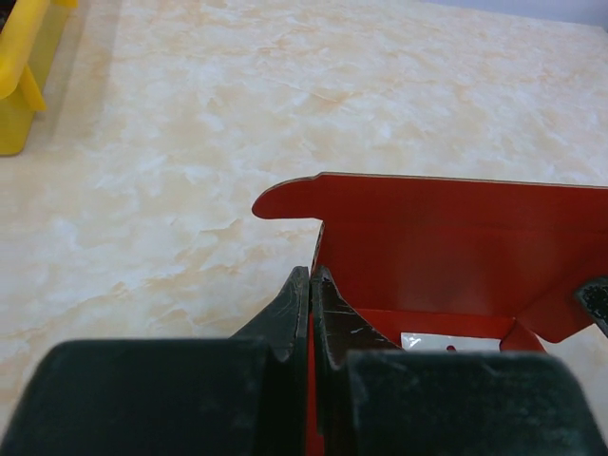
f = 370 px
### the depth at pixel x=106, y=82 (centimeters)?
around 30.2 centimeters

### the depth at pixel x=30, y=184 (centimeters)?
around 23.2 centimeters

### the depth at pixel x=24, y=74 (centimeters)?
around 23.0 centimeters

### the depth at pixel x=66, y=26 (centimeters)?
around 33.6 centimeters

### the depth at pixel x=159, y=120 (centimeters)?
around 28.8 centimeters

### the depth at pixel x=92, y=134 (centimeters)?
around 26.7 centimeters

